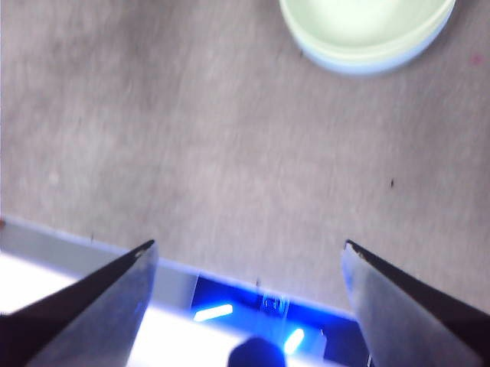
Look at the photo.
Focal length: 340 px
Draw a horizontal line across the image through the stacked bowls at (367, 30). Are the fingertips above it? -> No.
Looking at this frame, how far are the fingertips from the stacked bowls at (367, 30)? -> 283 millimeters.
